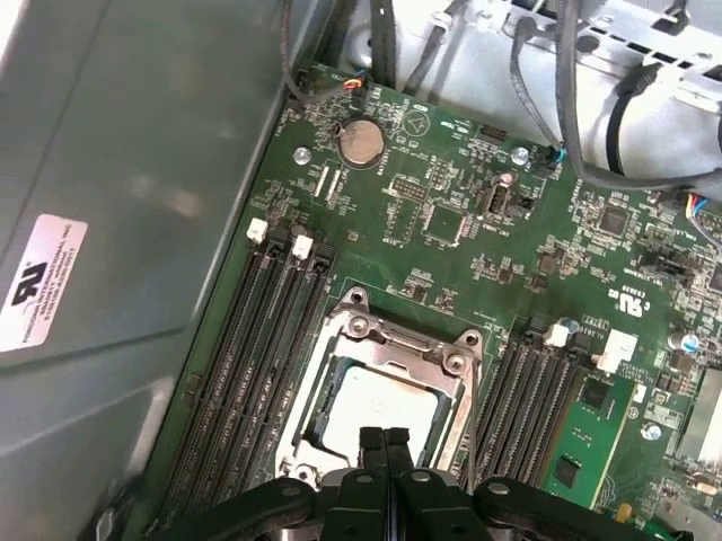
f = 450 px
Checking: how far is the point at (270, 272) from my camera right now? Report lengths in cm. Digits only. 20.0
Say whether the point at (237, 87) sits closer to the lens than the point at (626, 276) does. yes
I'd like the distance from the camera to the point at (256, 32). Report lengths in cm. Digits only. 15.6
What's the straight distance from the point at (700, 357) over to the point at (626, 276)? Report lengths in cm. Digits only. 5.1
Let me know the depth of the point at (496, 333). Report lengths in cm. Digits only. 20.5
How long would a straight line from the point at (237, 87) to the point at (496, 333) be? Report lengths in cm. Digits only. 14.9
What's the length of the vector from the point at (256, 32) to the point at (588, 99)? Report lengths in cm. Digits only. 16.3
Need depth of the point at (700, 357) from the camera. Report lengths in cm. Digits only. 20.6
